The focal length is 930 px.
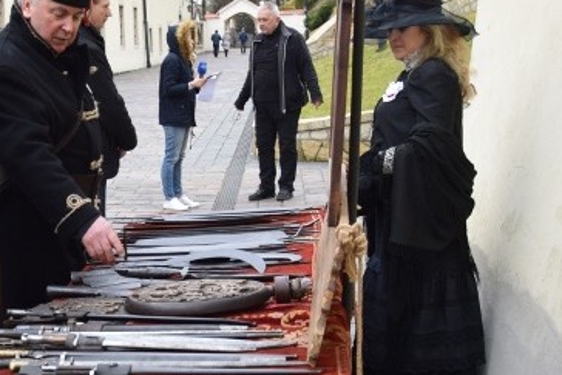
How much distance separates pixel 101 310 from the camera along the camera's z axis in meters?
2.69

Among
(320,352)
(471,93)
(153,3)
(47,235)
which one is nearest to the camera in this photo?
(320,352)

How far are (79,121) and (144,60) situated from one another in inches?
1462

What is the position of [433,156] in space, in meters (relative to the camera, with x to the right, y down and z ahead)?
(0.55, -0.11, 3.61)

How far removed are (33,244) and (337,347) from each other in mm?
1300

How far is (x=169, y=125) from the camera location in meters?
8.87

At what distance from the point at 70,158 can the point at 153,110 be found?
1626cm

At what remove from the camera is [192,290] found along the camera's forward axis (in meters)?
2.79

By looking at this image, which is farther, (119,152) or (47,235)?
(119,152)

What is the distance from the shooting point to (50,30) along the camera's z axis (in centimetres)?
309

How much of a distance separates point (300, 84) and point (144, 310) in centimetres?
681

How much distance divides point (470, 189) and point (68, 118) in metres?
1.58

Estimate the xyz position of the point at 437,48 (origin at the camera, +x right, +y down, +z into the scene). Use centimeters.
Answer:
(58, -52, 373)

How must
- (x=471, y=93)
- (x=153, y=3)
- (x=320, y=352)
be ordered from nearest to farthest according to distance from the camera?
(x=320, y=352) < (x=471, y=93) < (x=153, y=3)

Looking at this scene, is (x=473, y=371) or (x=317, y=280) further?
(x=473, y=371)

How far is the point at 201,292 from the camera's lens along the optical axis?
2.78m

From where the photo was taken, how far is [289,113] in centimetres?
925

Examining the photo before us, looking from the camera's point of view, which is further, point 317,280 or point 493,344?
point 493,344

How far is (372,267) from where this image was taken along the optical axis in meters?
3.93

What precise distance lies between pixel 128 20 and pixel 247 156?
26.9 meters

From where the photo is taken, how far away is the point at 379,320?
385 centimetres

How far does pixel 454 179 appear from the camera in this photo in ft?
12.1

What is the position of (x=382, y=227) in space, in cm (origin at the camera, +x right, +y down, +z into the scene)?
(40, 17, 385)
